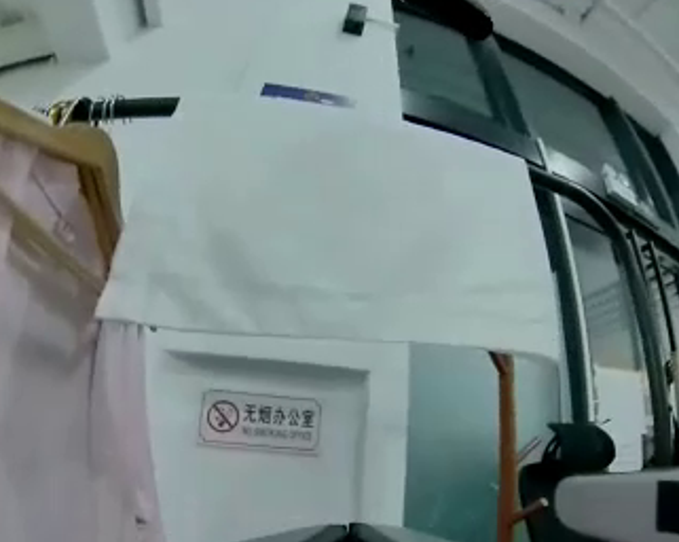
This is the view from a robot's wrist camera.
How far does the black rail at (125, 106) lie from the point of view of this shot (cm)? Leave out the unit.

36

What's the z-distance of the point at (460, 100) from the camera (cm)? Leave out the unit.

201

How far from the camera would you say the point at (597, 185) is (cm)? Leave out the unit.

167

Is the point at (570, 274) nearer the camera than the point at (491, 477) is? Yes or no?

no

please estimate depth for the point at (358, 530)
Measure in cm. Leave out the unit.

8

